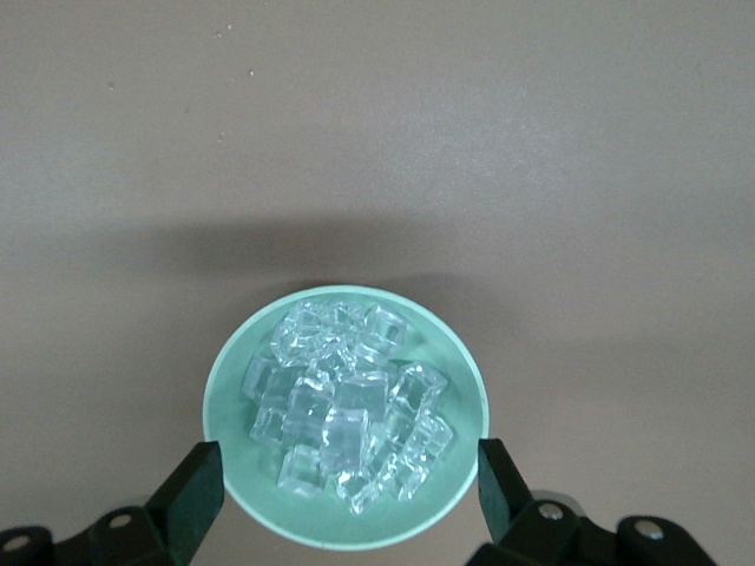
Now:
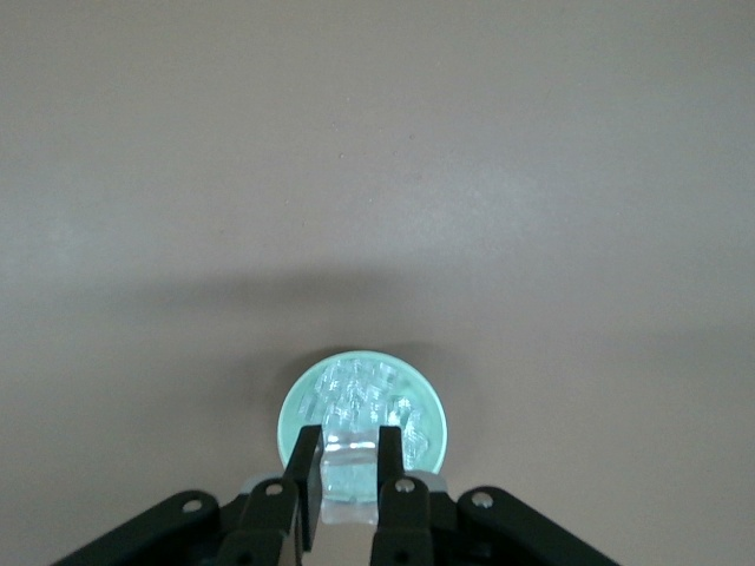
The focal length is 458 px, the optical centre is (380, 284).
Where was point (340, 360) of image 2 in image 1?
[310, 297]
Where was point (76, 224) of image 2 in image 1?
out of view
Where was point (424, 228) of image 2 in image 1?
[453, 80]
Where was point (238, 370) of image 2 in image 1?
[152, 317]
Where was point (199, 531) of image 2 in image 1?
on the gripper
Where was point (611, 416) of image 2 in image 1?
[734, 393]
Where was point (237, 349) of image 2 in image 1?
[148, 283]
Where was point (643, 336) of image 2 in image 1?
out of view
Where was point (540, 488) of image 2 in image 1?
[616, 496]
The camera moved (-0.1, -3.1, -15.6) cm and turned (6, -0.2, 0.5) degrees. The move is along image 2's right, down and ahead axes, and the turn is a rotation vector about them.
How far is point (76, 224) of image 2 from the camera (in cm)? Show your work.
In image 1: out of view, so can't triangulate
Estimated depth ≈ 40.2 cm
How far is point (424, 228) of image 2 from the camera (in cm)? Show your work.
In image 1: (453, 80)
Lens distortion: small
With the camera's turn undone = (453, 80) rotated by (-6, 0.2, -0.5) degrees = (450, 134)
Parallax in y = 134 - 228 = -94 px
Pixels from centre = 134 - 284 = -150 px
Depth = (focal length × move down - pixels from centre × move ahead) / parallax = (458 × (-3.1) - (-150) × (-15.6)) / (-94) = (-1419.8 - 2340) / (-94) = -3759.8 / (-94) = 40.0 cm
